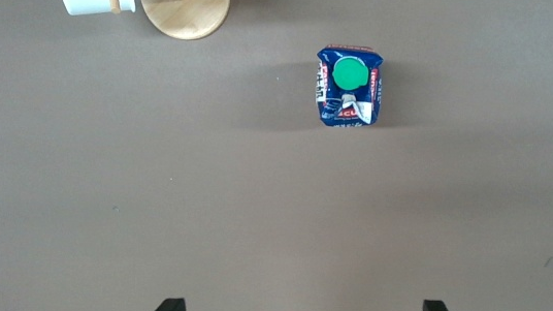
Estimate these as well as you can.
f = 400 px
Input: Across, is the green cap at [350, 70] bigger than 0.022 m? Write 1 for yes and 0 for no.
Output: 1
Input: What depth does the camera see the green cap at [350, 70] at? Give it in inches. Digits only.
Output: 15.7
